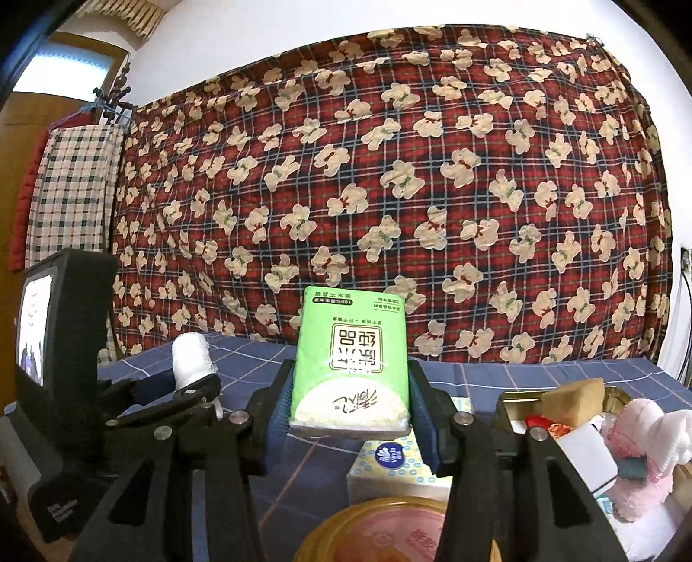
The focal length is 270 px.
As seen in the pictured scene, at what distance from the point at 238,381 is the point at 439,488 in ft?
1.135

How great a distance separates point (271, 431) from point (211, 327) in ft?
2.170

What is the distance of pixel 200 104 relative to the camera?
500 mm

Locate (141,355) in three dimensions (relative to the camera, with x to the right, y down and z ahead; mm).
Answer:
(-437, 121, 422)

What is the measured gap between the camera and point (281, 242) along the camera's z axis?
50.2 centimetres

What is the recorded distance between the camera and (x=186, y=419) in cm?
10.5

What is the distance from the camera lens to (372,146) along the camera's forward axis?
43.6cm

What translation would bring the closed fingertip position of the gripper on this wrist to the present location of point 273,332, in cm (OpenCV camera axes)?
(-16.7, 4.0, 43.6)

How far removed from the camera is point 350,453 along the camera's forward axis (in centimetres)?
24.0

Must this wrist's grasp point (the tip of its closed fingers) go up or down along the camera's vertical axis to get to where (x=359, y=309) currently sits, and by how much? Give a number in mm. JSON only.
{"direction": "up", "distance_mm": 31}

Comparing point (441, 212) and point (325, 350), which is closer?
point (325, 350)

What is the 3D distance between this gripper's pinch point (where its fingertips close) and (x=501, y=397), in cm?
21.6

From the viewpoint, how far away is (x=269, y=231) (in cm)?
50.3

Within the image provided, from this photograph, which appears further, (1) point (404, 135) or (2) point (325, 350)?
(1) point (404, 135)

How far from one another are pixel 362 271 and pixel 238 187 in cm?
32.9

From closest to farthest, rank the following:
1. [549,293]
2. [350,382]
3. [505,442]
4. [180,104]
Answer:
[505,442] < [350,382] < [549,293] < [180,104]

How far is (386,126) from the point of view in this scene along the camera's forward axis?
0.433 m

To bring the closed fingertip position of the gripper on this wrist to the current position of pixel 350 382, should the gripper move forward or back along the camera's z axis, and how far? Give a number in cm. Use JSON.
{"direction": "back", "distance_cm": 2.9}

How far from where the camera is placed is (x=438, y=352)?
0.491 meters

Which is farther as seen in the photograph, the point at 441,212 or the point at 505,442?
the point at 441,212

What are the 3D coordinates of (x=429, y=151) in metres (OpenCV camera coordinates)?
(0.142, -0.260, 0.407)

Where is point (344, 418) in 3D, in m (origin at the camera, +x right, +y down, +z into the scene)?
(-0.002, 0.045, 0.093)

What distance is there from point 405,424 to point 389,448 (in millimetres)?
107

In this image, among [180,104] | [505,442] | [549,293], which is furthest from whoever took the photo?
[180,104]

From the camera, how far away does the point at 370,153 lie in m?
0.436

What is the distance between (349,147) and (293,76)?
0.923 ft

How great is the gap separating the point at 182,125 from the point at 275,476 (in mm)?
881
